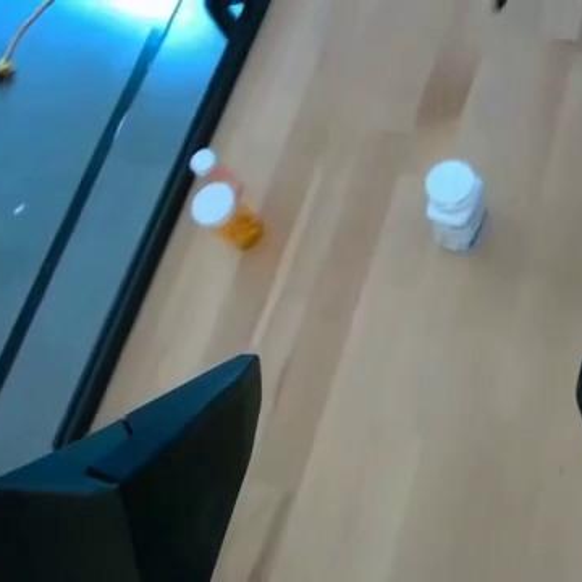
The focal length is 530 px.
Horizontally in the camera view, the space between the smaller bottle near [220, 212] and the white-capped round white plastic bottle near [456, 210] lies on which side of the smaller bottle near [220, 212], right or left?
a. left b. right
b
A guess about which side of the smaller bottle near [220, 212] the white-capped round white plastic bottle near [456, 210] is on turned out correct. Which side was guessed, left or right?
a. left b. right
b
